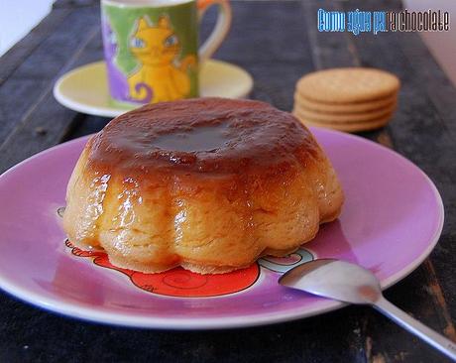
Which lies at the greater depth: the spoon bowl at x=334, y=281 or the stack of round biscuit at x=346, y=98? The stack of round biscuit is further.
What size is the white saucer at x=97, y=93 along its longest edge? Probably 134 millimeters.
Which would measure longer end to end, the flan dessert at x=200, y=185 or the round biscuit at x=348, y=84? The flan dessert wins.
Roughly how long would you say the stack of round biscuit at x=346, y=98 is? It measures roughly 64 millimeters.
